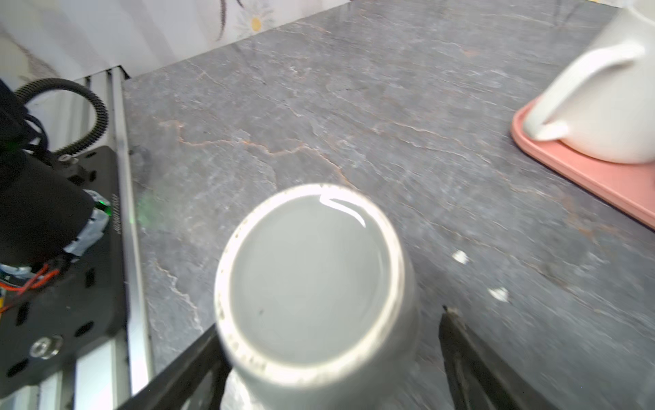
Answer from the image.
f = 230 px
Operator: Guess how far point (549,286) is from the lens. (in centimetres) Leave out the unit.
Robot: 15.0
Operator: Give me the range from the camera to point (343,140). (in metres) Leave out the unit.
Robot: 0.241
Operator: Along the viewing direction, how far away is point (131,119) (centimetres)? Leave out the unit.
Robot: 29.5
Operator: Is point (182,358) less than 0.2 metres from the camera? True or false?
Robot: True
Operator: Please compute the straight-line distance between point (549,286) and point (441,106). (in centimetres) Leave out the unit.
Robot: 18.5
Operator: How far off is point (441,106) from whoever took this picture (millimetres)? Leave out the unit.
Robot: 259
